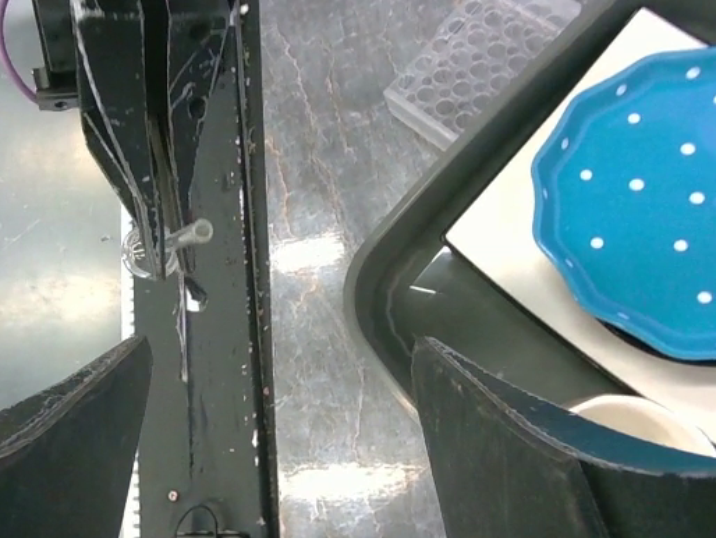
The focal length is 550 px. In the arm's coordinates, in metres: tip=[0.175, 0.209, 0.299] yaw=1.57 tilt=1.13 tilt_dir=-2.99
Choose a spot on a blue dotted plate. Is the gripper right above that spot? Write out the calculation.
Blue dotted plate: at (634, 167)
Spot straight below the gripper: (386, 389)
Gap right in the picture ≈ 0.164 m
Gap up in the picture ≈ 0.135 m
Picture right, in the arm's axes = (cos(yaw), sin(yaw)) = (cos(1.57), sin(1.57)) = (0.001, 1.000)
Picture up, in the arm's axes = (-sin(yaw), cos(yaw)) = (-1.000, 0.001)
Move = gap right × picture right + gap up × picture up = 0.164 × (0.001, 1.000) + 0.135 × (-1.000, 0.001) = (-0.135, 0.164) m
Target = tip + move = (0.175, 0.209) + (-0.135, 0.164) = (0.040, 0.373) m
Length of the move = √((-0.135)² + 0.164²) = 0.212 m
Lined up (within 0.02 m)? 0.212 ≥ 0.02, so no
